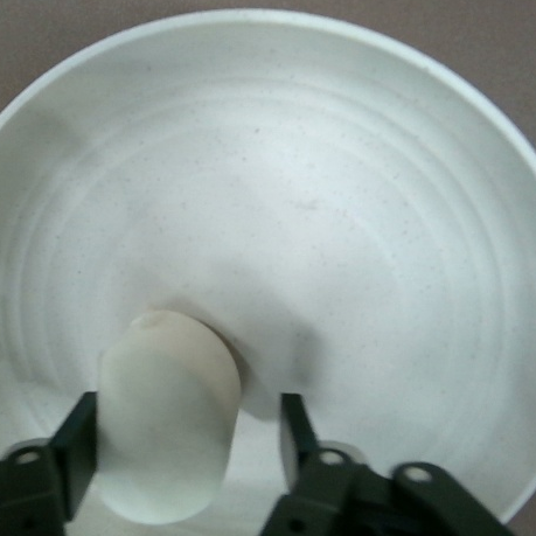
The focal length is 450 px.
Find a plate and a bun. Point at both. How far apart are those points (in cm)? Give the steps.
Plate: at (311, 186), depth ≈ 14.1 cm
Bun: at (171, 419), depth ≈ 13.3 cm
Gap across the image ≈ 8.2 cm
Depth gap = 14.1 - 13.3 = 0.8 cm
Straight-line distance = sqrt(gap across the image^2 + depth gap^2) = sqrt(8.2^2 + 0.8^2) = 8.2 cm
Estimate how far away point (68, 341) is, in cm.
16.5
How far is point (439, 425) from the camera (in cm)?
15.1
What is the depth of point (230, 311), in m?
0.156
